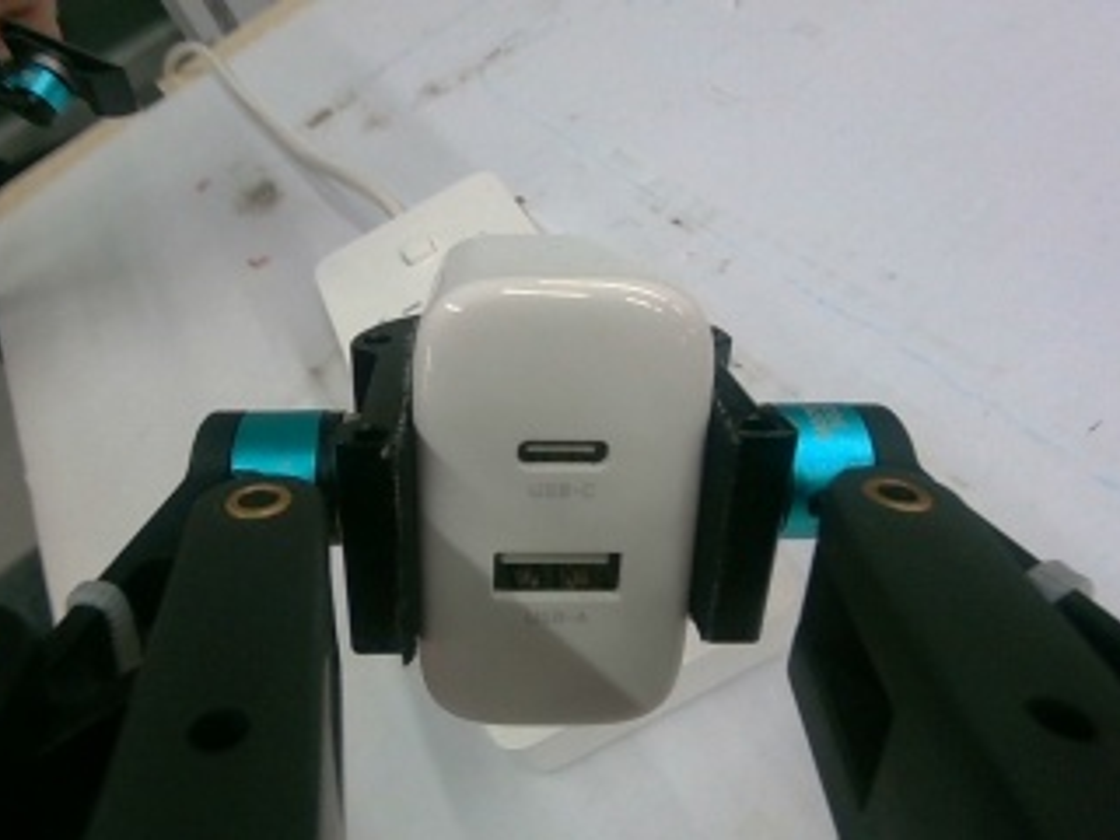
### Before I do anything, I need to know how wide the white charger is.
About 3.3 cm.

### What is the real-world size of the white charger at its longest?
About 6.2 cm.

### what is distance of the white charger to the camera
About 8.6 cm.

